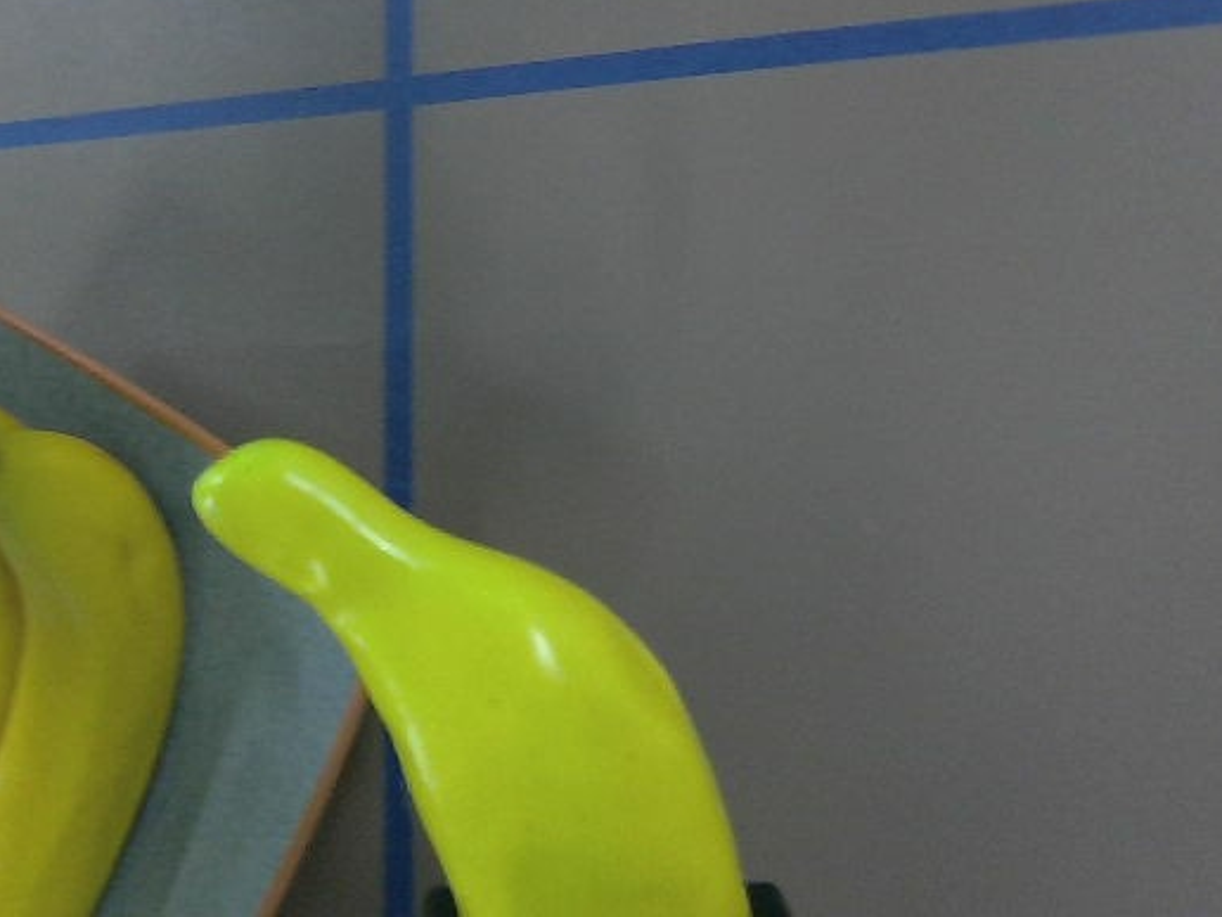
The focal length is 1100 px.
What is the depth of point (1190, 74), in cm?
27.7
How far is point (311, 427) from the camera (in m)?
0.372
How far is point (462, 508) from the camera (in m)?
0.346
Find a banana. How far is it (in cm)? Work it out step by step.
Position in the image: (555, 764)
Endpoints: (397, 744), (602, 607)
Apparent span = √((602 - 397)² + (744 - 607)²) = 247 px
True span ≈ 3.1 cm
Depth = focal length · true span / apparent span = 1100 · 3.1 / 247 = 13.8 cm
